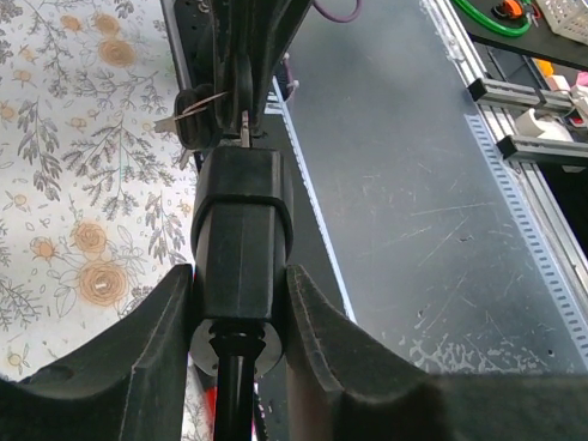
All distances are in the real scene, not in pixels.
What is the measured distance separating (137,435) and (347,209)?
530 mm

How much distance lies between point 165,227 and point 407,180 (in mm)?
336

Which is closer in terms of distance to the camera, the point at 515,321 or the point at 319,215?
the point at 319,215

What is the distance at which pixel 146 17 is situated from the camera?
1.890ft

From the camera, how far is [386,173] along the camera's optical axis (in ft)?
2.149

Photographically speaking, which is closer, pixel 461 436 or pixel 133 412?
pixel 461 436

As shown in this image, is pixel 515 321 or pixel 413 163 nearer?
pixel 515 321

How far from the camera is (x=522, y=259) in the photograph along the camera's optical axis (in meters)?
0.716

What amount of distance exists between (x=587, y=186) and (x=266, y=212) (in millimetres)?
987

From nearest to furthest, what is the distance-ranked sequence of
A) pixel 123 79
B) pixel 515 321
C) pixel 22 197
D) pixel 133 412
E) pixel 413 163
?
pixel 133 412 < pixel 22 197 < pixel 123 79 < pixel 515 321 < pixel 413 163

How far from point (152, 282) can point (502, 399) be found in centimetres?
42.5

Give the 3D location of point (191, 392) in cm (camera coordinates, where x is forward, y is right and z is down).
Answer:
(40.9, -8.3, 13.8)

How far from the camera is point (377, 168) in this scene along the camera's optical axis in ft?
2.136

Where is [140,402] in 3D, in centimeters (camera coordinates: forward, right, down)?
(7.0, -2.1, 2.5)

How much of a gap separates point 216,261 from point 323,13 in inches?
27.24

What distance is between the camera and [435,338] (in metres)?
0.568

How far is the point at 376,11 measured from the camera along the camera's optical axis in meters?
0.833

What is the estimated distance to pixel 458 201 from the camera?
0.703 m

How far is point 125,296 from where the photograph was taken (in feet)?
1.370

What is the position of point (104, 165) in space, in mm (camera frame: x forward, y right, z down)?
(462, -176, -50)

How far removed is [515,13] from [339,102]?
660mm

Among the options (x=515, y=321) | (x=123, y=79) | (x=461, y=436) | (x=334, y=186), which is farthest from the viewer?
(x=515, y=321)

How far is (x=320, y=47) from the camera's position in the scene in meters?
0.712
